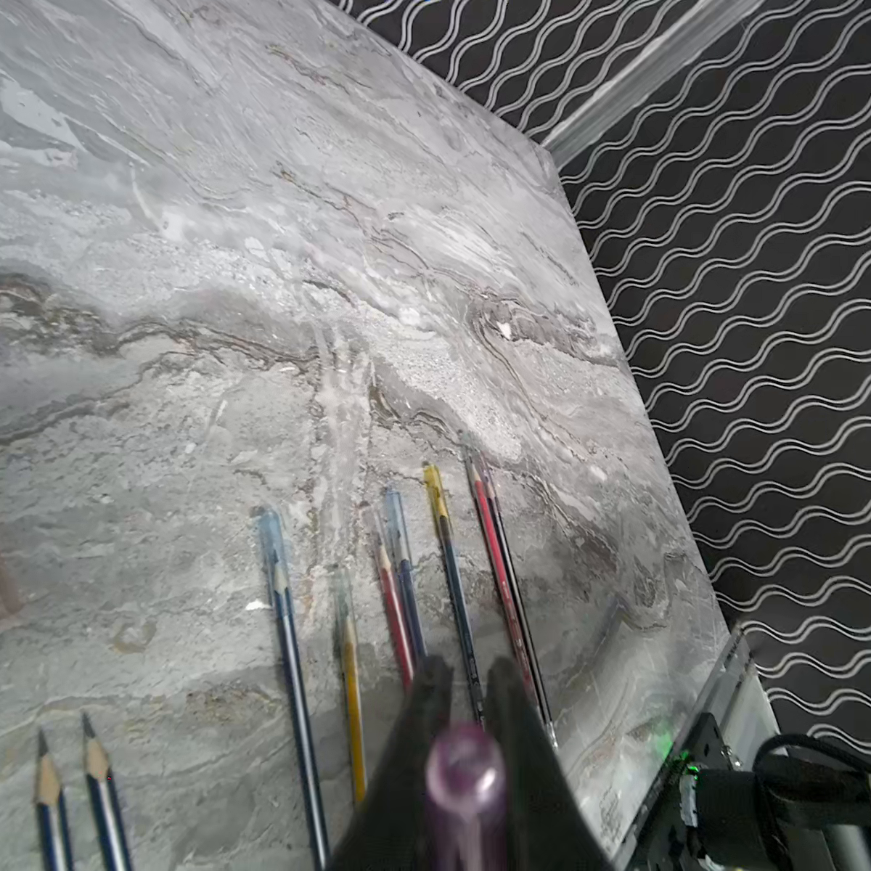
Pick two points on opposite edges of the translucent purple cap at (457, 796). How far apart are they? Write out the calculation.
Real span ≈ 1.0 cm
Edge pixels: (426, 797), (505, 796)
Span in pixels = sqrt((505 - 426)^2 + (797 - 796)^2) = 79 px
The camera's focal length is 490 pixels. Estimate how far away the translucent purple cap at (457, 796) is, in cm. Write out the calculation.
Distance = focal length * real span / span in pixels = 490 * 1.0 / 79 = 6.2 cm
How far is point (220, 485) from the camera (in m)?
0.23
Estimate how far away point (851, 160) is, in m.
0.56
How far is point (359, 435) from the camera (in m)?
0.30
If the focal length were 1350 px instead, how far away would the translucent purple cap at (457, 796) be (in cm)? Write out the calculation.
Distance = focal length * real span / span in pixels = 1350 * 1.0 / 79 = 17.1 cm
